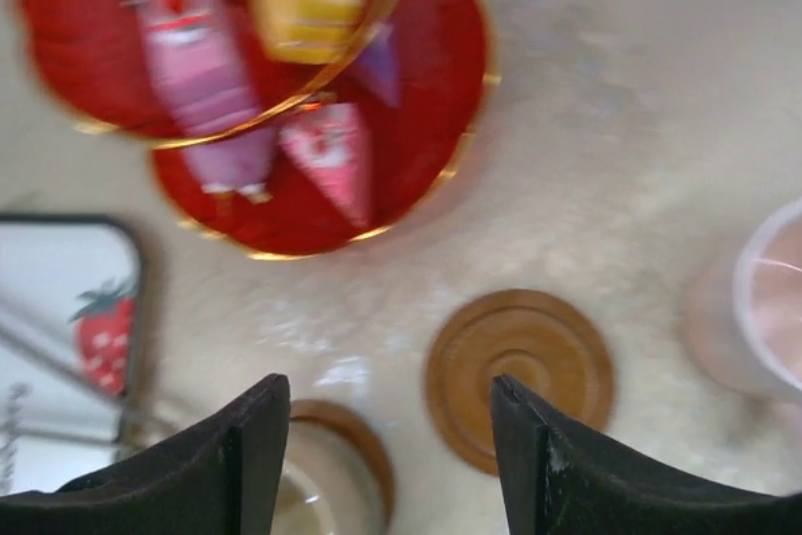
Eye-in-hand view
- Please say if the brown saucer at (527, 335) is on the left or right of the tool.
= right
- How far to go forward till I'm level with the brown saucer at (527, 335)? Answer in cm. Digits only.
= 10.8
